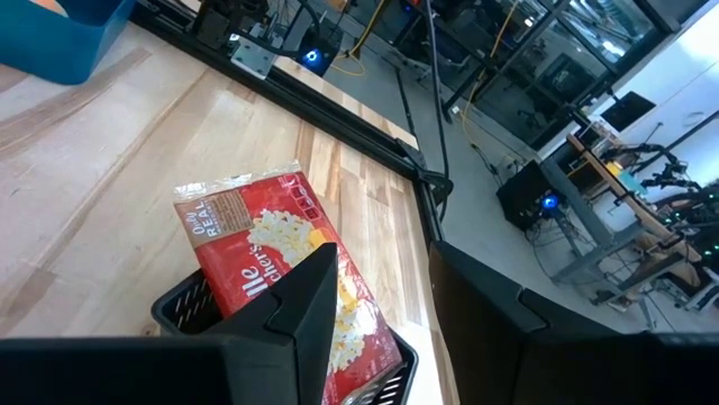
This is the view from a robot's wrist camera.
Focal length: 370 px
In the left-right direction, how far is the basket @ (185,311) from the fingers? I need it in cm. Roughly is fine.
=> left by 11 cm
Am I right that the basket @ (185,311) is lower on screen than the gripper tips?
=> yes
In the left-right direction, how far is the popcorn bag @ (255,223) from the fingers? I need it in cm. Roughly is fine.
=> left by 8 cm
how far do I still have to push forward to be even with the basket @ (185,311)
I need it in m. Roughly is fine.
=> 0.08 m
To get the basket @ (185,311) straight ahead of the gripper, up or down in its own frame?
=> down
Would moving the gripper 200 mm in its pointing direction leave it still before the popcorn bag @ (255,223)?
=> no
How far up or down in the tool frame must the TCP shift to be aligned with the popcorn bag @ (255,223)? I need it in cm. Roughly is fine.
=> down by 4 cm
